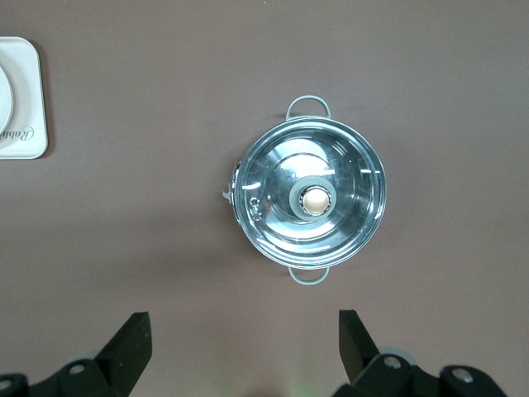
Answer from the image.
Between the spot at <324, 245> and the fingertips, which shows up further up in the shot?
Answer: The spot at <324, 245>
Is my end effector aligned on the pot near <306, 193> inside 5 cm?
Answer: No
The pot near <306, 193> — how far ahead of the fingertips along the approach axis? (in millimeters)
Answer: 308 mm
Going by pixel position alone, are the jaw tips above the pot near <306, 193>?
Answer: No
